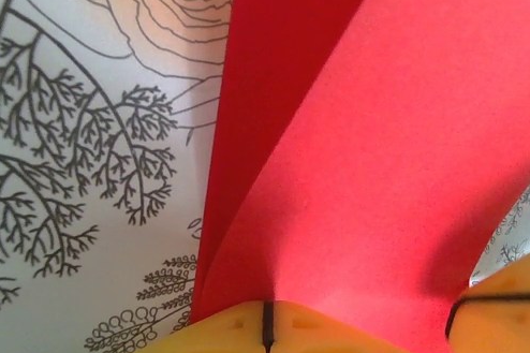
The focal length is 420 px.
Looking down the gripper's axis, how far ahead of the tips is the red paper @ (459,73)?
0.8 inches
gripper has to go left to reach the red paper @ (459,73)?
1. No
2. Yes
1. No
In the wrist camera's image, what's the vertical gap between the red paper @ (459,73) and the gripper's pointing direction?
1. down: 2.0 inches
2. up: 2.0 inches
2. up: 2.0 inches
